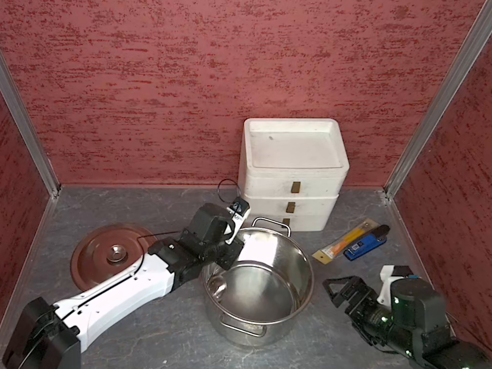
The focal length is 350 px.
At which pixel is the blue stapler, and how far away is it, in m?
(378, 236), 1.085 m
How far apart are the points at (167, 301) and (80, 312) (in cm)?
50.8
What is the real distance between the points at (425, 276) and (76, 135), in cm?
116.4
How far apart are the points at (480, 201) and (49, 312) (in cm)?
98.7
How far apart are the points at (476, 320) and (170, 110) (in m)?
0.980
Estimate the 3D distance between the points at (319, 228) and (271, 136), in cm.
32.7
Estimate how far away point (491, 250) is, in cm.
83.8
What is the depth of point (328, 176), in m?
0.940
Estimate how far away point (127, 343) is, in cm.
88.6
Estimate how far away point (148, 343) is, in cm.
88.9
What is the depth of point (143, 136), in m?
1.111
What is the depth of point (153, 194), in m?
1.214
